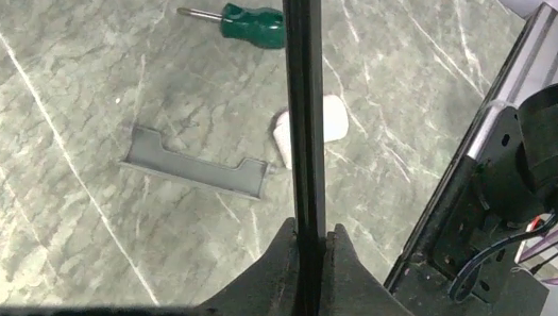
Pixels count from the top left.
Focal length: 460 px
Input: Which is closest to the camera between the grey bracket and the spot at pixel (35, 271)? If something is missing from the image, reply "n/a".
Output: spot at pixel (35, 271)
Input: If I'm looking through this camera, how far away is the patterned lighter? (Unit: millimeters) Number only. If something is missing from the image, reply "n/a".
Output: n/a
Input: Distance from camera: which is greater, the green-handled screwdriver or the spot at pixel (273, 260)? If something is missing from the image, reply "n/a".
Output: green-handled screwdriver
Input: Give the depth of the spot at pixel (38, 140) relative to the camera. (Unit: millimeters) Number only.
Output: 347
